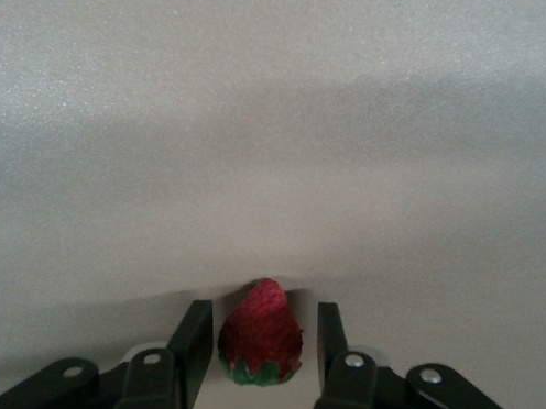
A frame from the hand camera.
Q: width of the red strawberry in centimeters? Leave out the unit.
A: 2.9
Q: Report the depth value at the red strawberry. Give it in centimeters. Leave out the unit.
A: 14.4
